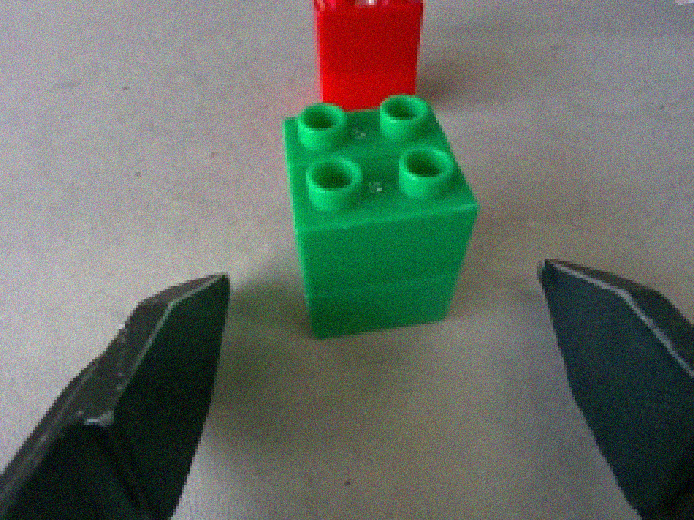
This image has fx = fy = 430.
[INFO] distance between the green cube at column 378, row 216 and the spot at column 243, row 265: 5 centimeters
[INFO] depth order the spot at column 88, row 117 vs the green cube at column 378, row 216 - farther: the spot at column 88, row 117
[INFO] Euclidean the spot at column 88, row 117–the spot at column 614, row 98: 18 centimeters
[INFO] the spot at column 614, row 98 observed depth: 14 centimeters
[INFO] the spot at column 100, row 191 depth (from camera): 13 centimeters
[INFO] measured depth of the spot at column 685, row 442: 6 centimeters
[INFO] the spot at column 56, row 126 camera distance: 14 centimeters
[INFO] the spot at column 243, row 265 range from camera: 11 centimeters
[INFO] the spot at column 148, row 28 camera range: 18 centimeters
